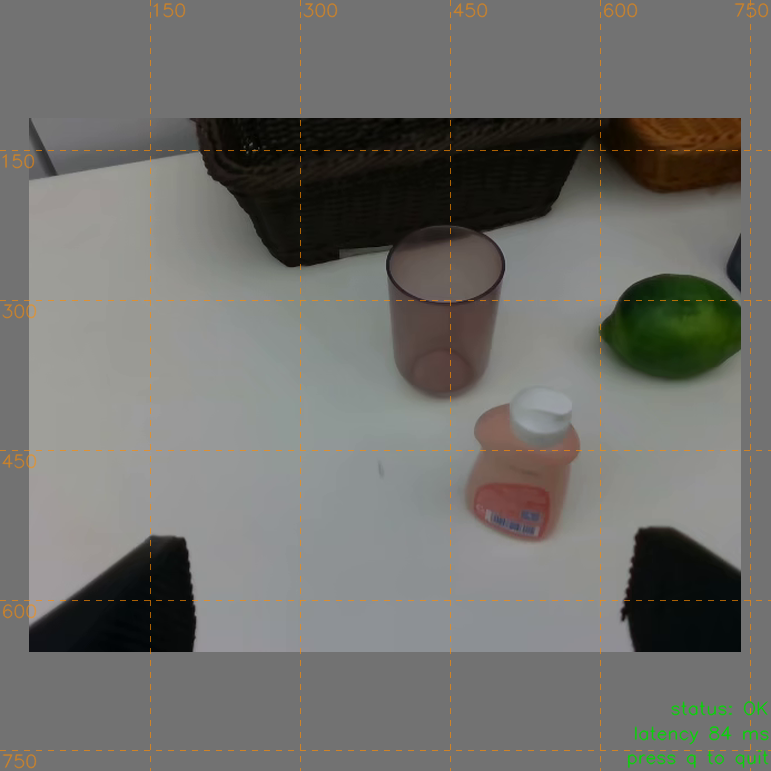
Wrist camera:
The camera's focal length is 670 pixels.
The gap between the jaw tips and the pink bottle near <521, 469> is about 22 cm.
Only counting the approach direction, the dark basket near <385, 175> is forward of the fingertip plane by 39 cm.
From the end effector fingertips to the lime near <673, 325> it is 35 cm.
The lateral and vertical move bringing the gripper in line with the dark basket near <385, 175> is 0 cm left and 3 cm up.
